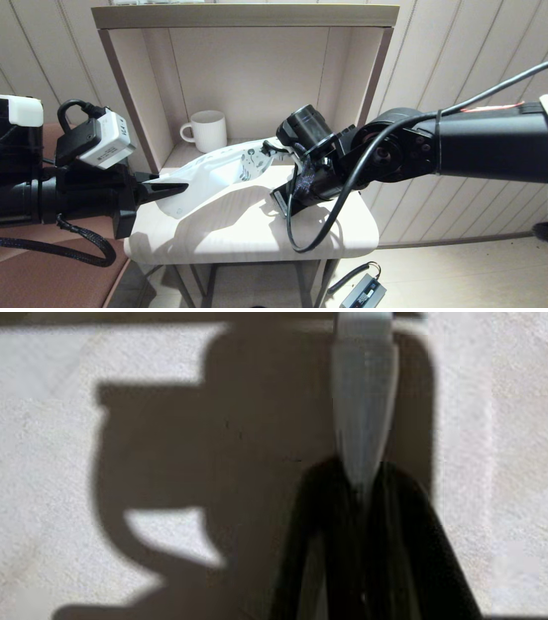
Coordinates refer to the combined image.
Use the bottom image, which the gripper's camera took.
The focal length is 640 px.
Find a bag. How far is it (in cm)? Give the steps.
Position in the image: (363, 373)
Edge pixels: (330, 387), (396, 387)
Apparent size = 396 − 330 = 66 px
True size ≈ 1.2 cm
Depth = focal length × true size / apparent size = 640 × 1.2 / 66 = 11.6 cm
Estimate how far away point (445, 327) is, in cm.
12.3
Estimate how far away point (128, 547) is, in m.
0.13
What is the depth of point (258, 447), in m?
0.12
